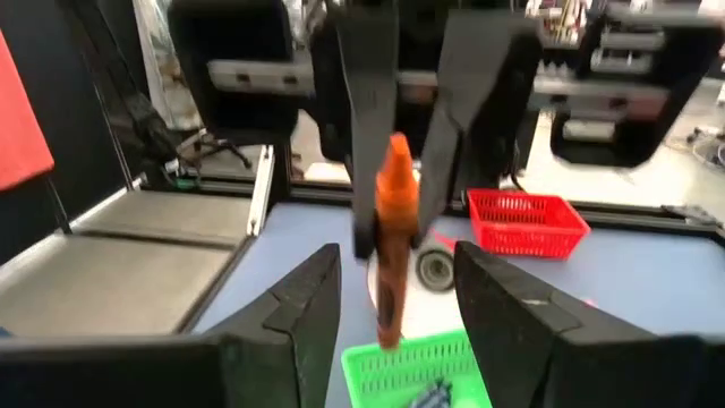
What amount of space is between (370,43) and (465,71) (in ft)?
0.100

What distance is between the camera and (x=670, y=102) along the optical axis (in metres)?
0.127

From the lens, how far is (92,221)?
203.1 cm

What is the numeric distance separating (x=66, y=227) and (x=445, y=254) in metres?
2.283

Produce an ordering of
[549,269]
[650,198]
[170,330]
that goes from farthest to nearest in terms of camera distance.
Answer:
[650,198], [549,269], [170,330]

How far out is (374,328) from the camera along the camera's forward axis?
42.0 cm

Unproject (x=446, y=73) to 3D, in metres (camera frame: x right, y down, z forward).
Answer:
(0.026, -0.041, 0.114)

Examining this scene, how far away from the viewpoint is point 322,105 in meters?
0.135

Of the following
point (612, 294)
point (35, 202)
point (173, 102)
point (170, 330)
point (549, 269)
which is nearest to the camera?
point (170, 330)

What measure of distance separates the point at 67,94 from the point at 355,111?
2.537 m

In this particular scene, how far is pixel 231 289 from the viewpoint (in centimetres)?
47.3

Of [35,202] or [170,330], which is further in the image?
[35,202]

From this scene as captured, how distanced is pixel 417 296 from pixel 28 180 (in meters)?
2.194

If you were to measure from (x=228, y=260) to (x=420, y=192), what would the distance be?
488 mm

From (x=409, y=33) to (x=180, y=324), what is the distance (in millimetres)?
413

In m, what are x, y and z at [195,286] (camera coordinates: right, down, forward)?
(-0.221, 0.106, 0.488)

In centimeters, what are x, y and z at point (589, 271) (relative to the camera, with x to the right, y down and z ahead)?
(32.3, 9.2, 51.8)

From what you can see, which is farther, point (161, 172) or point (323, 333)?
point (161, 172)

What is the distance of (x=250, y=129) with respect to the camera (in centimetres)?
16.4

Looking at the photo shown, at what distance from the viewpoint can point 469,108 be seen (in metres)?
0.108

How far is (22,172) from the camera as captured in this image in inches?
62.09

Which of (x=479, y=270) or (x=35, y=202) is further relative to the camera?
(x=35, y=202)

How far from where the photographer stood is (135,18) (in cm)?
260.0
